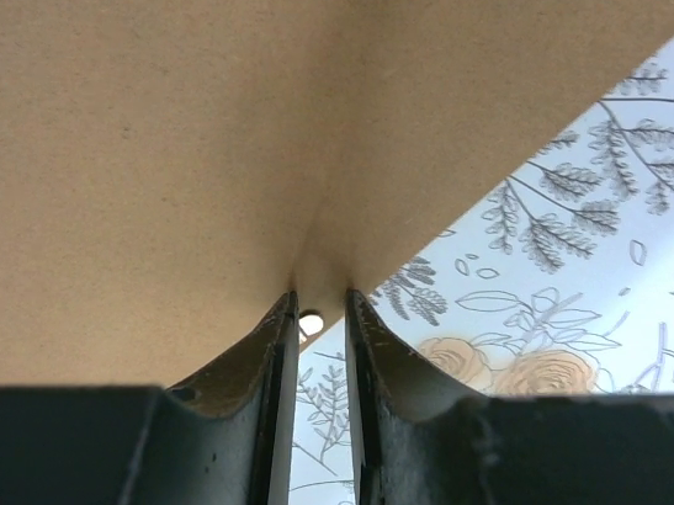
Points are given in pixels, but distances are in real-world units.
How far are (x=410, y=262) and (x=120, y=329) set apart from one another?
0.314 ft

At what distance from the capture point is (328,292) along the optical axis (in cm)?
15.2

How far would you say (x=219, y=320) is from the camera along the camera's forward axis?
15.5 cm

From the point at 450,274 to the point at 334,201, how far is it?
0.045 meters

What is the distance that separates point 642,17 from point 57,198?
157mm

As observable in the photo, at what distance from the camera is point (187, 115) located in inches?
4.75

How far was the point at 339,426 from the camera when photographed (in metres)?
0.186

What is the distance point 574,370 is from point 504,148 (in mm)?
94

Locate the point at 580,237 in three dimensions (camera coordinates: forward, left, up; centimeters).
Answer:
(14.8, -7.4, 0.5)

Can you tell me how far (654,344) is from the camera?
6.76 inches

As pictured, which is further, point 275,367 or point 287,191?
point 287,191

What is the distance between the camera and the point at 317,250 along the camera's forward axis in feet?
0.472

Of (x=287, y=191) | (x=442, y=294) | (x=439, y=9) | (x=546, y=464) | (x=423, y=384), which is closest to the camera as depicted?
(x=546, y=464)

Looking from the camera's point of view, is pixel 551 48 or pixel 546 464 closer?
pixel 546 464

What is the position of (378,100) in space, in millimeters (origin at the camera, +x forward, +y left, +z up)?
(122, -11, 39)

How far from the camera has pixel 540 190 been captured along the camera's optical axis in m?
0.139

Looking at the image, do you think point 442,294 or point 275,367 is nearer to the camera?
point 275,367

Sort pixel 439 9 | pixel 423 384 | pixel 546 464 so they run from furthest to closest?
pixel 439 9 > pixel 423 384 > pixel 546 464

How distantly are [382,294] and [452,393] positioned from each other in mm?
80

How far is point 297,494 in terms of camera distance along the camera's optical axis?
0.207 metres

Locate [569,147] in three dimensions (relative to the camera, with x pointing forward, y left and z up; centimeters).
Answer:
(13.3, -6.4, 2.9)

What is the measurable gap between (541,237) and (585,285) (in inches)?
1.03

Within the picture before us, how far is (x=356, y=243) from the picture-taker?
0.471ft
